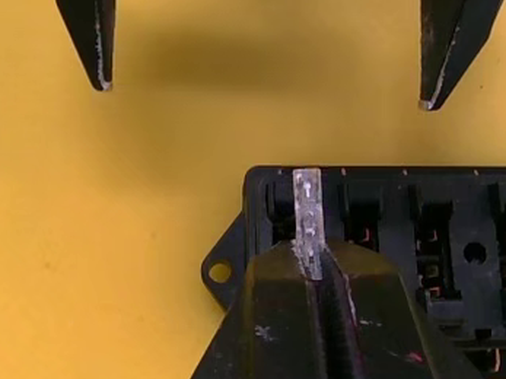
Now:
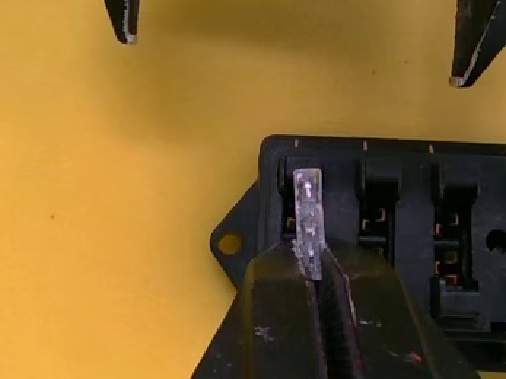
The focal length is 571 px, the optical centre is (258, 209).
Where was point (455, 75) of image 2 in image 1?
[424, 98]
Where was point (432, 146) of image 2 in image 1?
[406, 170]
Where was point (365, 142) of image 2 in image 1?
[343, 169]
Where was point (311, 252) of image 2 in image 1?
on the gripper
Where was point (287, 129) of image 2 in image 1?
[269, 161]
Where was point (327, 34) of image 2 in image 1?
[299, 71]
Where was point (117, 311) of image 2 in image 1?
[116, 350]
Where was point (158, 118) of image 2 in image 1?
[144, 164]
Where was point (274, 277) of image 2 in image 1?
on the gripper
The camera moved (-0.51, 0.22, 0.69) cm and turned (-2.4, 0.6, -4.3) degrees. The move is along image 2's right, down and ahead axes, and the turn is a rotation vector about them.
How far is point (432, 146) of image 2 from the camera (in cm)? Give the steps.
Match in image 1: (406, 170)
Lens distortion: small
Corrected for the turn = (406, 170) rotated by (2.4, -0.6, 4.3) degrees = (404, 157)
Shift in x = 404 - 432 = -28 px
Pixels from centre = 404 - 258 = 146 px
Depth = (focal length × move right - pixels from centre × move ahead) / shift = (571 × (-0.51) - 146 × 0.69) / (-28) = (-291.21 - 100.74) / (-28) = -391.95 / (-28) = 14.0 cm
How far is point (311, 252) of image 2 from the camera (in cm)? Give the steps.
Match in image 1: it moves with the camera, so can't triangulate
Depth by eye ≈ 9.8 cm
